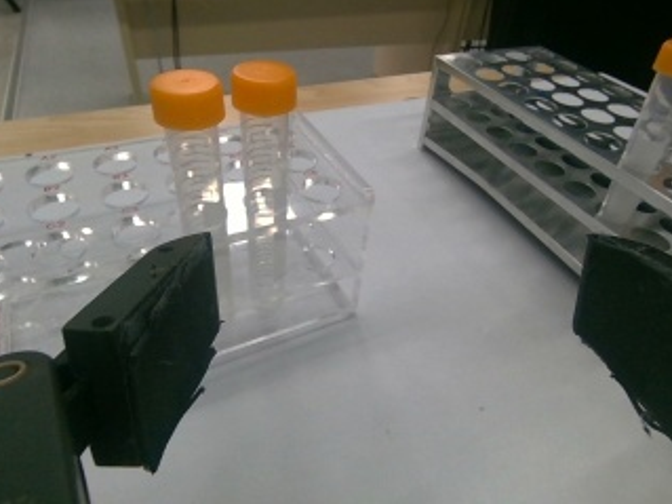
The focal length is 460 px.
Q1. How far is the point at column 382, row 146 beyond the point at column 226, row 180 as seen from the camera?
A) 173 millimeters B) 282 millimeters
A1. A) 173 millimeters

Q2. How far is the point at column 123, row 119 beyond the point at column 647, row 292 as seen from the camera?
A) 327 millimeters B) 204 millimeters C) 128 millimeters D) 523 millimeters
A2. A) 327 millimeters

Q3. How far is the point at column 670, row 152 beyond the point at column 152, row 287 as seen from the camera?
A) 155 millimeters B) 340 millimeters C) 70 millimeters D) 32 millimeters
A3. A) 155 millimeters

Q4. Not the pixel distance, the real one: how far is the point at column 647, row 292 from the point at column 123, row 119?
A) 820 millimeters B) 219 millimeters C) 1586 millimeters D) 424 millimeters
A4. D) 424 millimeters

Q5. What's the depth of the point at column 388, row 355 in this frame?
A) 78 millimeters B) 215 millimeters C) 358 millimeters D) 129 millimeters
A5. B) 215 millimeters

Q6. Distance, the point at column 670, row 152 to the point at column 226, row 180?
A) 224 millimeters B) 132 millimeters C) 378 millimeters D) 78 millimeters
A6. A) 224 millimeters

